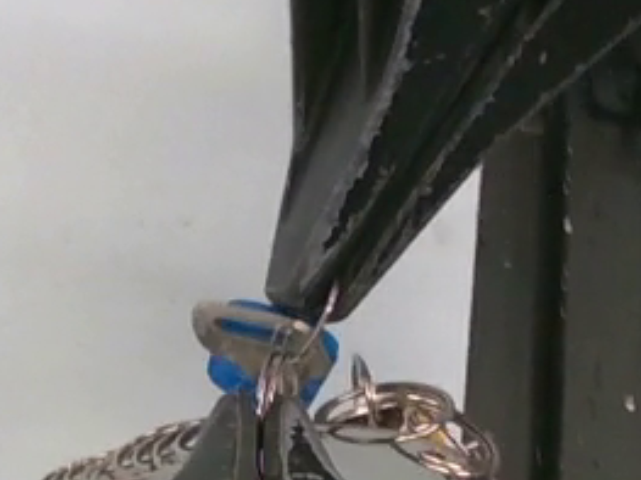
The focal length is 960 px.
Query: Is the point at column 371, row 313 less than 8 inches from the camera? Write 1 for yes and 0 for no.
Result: 0
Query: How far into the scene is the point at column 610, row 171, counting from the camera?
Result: ~18.8 inches
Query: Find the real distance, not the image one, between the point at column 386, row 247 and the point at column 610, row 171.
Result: ~13.7 inches
